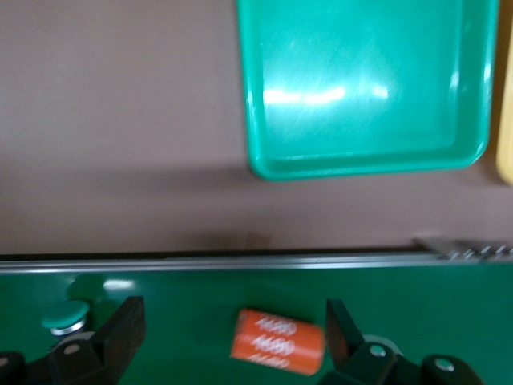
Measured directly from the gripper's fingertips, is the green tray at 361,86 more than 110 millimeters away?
yes
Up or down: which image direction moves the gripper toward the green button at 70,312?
down
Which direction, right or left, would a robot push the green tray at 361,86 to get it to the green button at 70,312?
left
